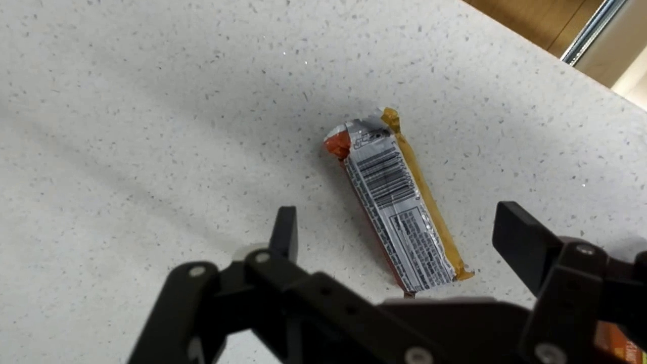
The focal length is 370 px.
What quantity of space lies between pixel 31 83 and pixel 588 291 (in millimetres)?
340

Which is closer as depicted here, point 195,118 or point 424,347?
point 424,347

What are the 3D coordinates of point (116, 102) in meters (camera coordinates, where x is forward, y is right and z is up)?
(0.258, -0.147, 0.052)

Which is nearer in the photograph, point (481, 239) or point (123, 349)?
point (481, 239)

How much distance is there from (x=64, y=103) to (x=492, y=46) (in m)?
0.288

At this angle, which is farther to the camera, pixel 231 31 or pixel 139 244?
pixel 139 244

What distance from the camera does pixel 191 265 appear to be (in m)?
0.110

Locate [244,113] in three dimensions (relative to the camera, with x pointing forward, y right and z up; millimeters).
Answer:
(244, -55, 42)

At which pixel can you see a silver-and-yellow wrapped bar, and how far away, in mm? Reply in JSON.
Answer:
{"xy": [399, 212], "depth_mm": 217}

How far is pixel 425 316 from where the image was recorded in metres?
0.090

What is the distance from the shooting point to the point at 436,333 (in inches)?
3.34

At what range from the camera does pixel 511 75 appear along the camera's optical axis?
20.9 centimetres

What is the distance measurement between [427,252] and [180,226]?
181 millimetres

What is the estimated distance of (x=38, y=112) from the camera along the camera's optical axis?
0.271 metres

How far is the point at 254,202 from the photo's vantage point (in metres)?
0.262

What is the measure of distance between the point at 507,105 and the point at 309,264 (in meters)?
0.166

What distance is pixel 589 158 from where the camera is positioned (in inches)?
8.44

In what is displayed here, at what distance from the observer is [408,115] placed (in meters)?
0.225
